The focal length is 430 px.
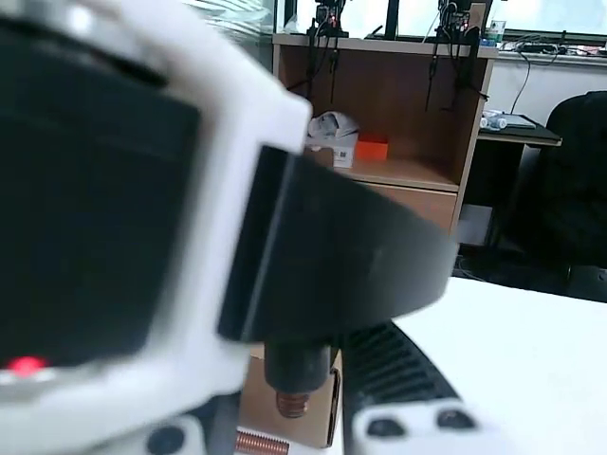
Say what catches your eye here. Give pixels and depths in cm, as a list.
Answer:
- black sleeve (289, 364): 11.8 cm

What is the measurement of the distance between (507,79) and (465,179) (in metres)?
0.670

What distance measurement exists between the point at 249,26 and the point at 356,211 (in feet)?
5.043

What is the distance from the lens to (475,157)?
4.264 ft

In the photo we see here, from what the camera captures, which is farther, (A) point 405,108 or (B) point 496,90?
(B) point 496,90

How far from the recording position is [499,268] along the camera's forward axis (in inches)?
54.48

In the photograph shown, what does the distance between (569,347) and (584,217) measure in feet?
3.432

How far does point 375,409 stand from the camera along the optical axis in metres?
0.079

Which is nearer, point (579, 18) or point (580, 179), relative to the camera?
point (580, 179)

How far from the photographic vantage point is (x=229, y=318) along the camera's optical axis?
52 millimetres

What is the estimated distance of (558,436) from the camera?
23.8cm

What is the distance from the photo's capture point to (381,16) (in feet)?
4.218

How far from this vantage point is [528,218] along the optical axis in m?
1.319

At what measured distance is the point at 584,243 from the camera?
3.658ft

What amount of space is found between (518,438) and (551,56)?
141.4 cm

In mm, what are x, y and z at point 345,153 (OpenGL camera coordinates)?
(108, 165, -1027)

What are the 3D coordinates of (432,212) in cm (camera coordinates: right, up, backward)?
(28.7, 2.0, -93.7)

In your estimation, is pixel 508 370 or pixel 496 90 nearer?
pixel 508 370
